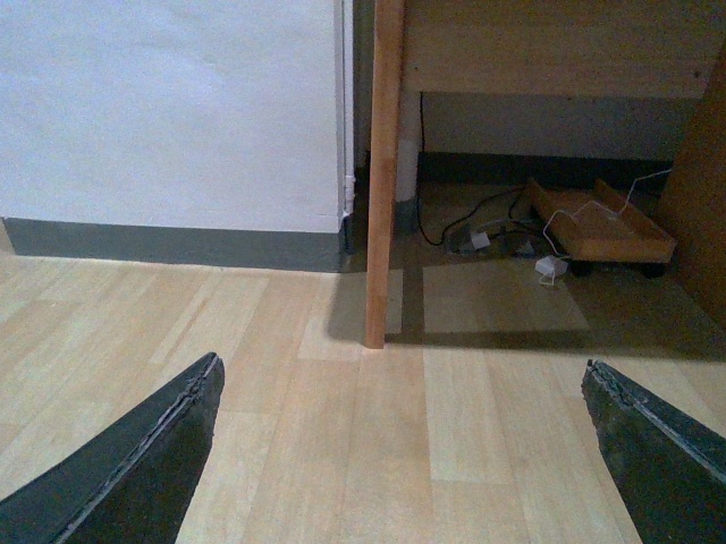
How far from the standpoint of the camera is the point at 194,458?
0.086 meters

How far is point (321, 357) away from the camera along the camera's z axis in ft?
2.880

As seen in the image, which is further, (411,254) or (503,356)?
(411,254)

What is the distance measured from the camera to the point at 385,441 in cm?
71.1

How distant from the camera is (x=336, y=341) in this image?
91.7 cm

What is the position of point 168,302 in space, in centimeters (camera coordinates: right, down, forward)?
(-44.0, 5.3, 102.4)

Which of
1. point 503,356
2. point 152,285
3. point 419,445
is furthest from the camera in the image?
point 152,285

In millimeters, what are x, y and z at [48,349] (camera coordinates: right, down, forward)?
(-623, 141, 889)

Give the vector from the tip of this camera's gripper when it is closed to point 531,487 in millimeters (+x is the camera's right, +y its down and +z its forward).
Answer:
(231, 276, 536)

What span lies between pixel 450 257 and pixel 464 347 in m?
0.358

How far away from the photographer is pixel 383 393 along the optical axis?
2.618ft

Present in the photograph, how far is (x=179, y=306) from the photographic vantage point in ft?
3.320

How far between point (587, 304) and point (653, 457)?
106.6 cm

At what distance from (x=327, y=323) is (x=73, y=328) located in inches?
21.02

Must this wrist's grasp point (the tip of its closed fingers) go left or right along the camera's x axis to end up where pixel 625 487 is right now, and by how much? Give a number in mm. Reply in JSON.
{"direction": "right", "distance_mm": 42}

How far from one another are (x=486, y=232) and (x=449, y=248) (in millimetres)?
143

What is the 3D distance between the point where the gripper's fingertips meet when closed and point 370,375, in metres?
0.752

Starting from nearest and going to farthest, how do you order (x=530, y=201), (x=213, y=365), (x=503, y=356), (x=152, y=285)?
1. (x=213, y=365)
2. (x=503, y=356)
3. (x=152, y=285)
4. (x=530, y=201)

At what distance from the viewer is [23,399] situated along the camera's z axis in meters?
0.777

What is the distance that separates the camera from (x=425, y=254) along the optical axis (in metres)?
1.224

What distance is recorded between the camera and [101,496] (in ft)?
0.203

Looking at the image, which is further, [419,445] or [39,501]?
[419,445]

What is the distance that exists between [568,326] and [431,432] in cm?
43.3

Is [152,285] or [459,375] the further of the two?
[152,285]

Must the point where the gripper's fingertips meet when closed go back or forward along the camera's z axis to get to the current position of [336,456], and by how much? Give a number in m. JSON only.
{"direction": "forward", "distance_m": 0.584}

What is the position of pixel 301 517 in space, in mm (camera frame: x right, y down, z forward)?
(-82, 321, 604)

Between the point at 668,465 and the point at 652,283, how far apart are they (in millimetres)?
1227
